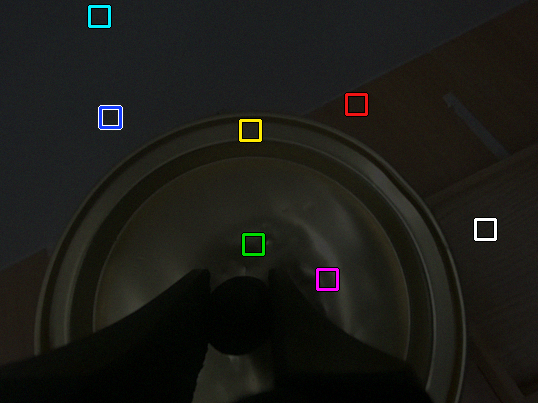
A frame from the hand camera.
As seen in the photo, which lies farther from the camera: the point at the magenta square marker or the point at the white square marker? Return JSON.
{"value": "point at the white square marker"}
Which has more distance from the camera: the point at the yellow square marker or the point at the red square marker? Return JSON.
{"value": "point at the red square marker"}
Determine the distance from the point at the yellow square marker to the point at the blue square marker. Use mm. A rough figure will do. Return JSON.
{"value_mm": 316}
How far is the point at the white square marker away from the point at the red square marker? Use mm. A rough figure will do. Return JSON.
{"value_mm": 177}
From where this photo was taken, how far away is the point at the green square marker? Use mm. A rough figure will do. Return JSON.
{"value_mm": 146}
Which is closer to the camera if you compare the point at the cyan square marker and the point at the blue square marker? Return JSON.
{"value": "point at the blue square marker"}
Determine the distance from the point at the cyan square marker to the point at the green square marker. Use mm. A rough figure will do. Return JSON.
{"value_mm": 497}
